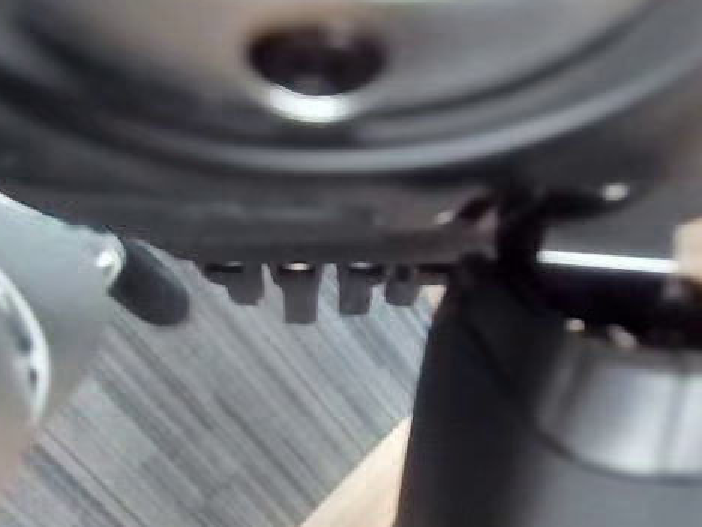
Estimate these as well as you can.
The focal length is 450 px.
| the point at (701, 428) distance from lens | 3.9 cm. |
| farther from camera (the point at (390, 280) vs the point at (120, 464)) | The point at (120, 464). |
| the point at (48, 458) vs the point at (6, 74) farther | The point at (48, 458). |
